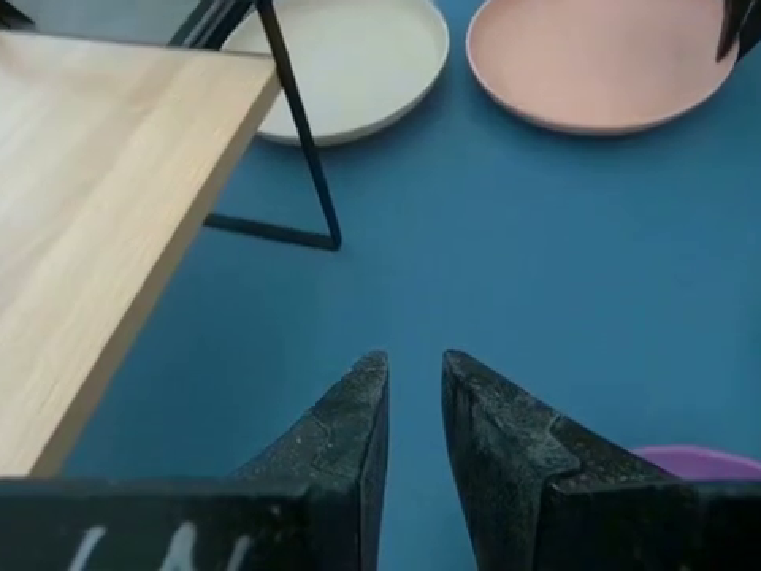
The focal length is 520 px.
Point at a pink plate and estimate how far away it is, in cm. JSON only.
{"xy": [600, 65], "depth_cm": 40.5}
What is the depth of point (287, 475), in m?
0.06
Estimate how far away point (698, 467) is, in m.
0.24
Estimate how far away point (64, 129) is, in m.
0.24
